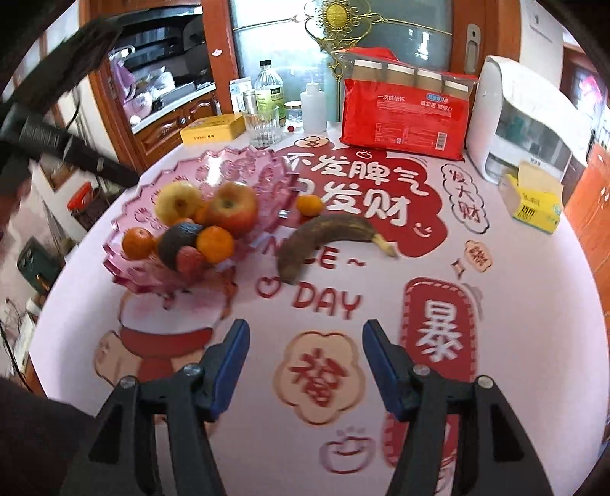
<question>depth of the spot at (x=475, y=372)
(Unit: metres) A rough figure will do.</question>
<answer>0.18 m</answer>
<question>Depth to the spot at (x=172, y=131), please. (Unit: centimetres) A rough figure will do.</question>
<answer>120 cm</answer>
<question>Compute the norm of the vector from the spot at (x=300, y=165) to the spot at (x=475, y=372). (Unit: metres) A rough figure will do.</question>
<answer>0.43 m</answer>
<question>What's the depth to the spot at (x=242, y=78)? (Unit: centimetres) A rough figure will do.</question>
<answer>53 cm</answer>
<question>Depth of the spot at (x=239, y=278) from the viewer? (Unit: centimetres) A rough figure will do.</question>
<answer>27 cm</answer>
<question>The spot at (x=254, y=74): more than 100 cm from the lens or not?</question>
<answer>nope</answer>
